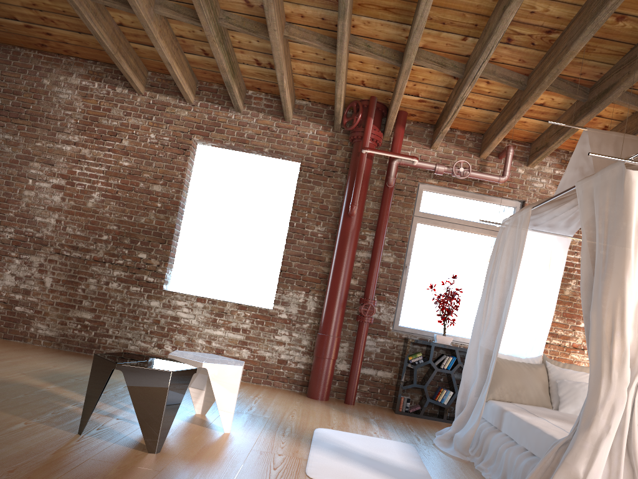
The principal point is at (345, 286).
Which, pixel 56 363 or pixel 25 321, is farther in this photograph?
pixel 25 321

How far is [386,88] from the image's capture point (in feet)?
19.1

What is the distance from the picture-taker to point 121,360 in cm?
326

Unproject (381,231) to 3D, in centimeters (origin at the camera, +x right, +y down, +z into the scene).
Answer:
(40, -63, 622)

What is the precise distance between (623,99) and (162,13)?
426 centimetres

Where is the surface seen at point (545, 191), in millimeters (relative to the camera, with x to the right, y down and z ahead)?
(2363, -1140, 6536)

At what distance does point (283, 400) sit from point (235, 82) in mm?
3417

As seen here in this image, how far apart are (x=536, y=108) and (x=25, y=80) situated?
5.79m

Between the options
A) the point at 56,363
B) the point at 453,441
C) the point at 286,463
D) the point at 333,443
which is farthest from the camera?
the point at 56,363

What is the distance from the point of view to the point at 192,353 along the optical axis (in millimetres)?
4223

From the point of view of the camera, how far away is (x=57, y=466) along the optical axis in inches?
107

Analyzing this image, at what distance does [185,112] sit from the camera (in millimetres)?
6460

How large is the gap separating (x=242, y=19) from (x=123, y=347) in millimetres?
3761

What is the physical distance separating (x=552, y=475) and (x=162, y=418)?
222cm

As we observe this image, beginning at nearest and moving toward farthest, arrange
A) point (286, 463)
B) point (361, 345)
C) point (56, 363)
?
point (286, 463) < point (56, 363) < point (361, 345)

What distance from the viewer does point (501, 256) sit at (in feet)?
15.8

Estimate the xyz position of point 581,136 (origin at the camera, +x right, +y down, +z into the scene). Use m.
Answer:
(1.74, -1.12, 4.08)

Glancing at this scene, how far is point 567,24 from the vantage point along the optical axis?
4.24 meters

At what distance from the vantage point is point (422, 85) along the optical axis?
5605 mm

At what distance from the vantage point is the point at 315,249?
253 inches

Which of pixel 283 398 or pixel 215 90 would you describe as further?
pixel 215 90

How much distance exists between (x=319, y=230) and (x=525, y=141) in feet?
8.72

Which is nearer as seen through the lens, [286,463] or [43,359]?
[286,463]
